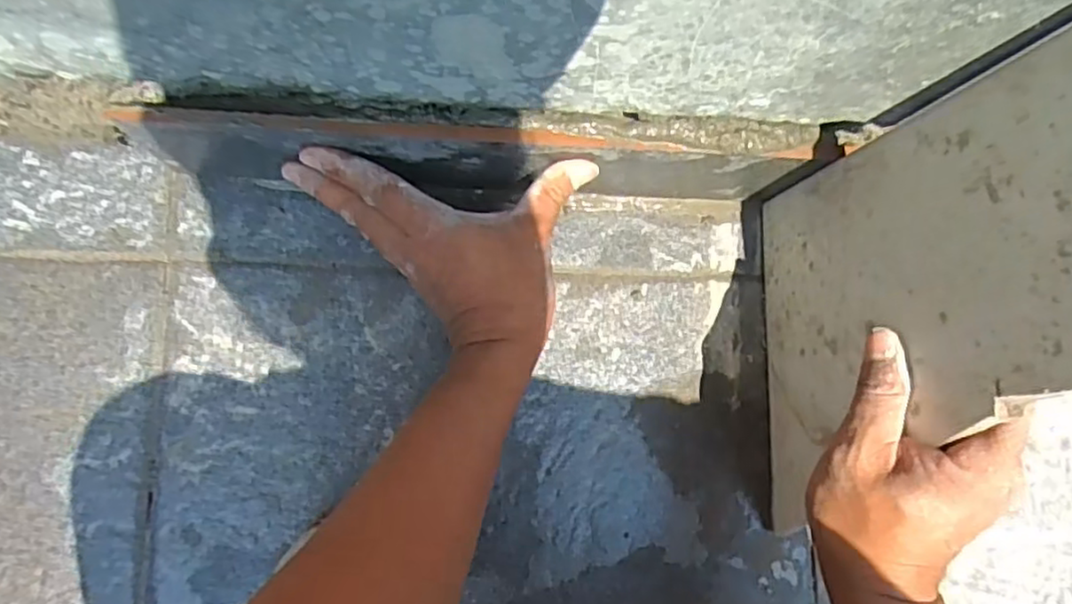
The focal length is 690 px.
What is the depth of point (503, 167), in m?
0.39
